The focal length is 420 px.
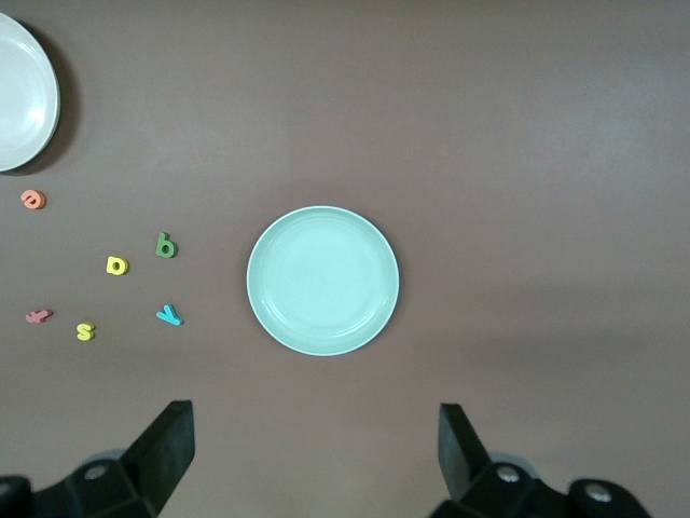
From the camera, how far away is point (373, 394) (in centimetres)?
58.8

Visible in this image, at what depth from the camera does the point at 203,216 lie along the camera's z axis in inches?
22.13

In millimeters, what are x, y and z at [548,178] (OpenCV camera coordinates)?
(259, -106, 536)

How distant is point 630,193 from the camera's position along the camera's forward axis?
1.752ft

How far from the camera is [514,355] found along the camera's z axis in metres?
0.571

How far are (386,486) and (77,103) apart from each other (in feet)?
2.240

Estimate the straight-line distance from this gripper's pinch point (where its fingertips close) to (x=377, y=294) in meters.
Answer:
0.397

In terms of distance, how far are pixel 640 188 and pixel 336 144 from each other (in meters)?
0.396

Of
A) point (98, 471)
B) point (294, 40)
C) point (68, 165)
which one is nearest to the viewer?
point (98, 471)

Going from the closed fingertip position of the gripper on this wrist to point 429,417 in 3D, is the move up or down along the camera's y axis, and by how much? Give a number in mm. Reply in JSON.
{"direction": "down", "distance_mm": 162}

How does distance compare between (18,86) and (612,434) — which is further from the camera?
(612,434)

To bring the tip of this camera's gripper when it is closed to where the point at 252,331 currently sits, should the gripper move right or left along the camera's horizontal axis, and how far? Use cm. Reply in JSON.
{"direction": "left", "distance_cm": 12.2}

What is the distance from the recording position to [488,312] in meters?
0.564

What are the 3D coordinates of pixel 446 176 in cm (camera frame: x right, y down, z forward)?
(12.9, -10.9, 54.1)

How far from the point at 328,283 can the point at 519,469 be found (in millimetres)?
464

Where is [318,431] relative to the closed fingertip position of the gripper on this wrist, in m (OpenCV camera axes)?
(-0.031, 0.186, 0.436)

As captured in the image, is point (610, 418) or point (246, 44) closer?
point (246, 44)

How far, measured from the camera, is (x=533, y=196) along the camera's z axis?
0.540 m

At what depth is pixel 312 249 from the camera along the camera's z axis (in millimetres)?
556

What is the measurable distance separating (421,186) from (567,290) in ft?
0.794

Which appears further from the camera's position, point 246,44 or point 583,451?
point 583,451

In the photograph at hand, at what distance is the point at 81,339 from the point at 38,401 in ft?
0.416

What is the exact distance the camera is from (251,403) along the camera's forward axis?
0.598 meters

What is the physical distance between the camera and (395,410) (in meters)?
0.590

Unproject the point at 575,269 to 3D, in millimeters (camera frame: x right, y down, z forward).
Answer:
(302, 11, 551)

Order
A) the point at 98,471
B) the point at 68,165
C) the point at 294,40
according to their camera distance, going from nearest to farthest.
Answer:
the point at 98,471 < the point at 294,40 < the point at 68,165

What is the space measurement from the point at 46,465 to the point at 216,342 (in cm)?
33.6
